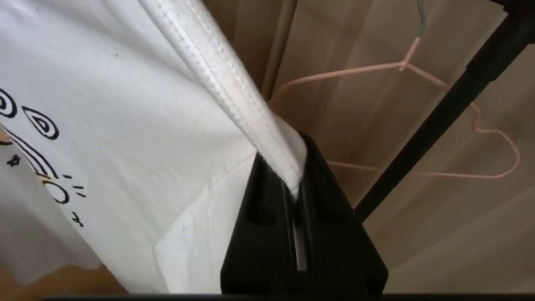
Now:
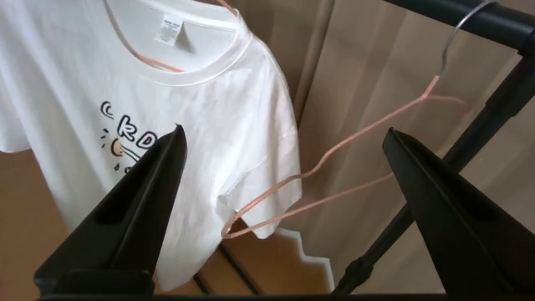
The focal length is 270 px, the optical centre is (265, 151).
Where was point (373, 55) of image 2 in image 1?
[346, 29]
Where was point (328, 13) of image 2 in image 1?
out of view
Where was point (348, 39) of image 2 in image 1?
[321, 11]
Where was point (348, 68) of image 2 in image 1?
[321, 43]
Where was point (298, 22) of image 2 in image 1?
out of view
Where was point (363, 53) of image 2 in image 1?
[336, 27]
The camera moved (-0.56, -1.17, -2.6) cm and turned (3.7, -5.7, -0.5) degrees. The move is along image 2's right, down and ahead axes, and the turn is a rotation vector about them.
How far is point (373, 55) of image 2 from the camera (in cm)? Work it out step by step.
In image 1: (346, 29)
Lens distortion: small
Corrected for the turn = (346, 29) rotated by (-3.7, 5.7, 0.5) degrees = (375, 46)
Parallax in y = 46 - 55 = -9 px, too small to triangulate
Depth by eye ≈ 62.3 cm
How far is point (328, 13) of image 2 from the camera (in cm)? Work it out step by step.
In image 1: out of view, so can't triangulate
Depth by eye ≈ 65.0 cm
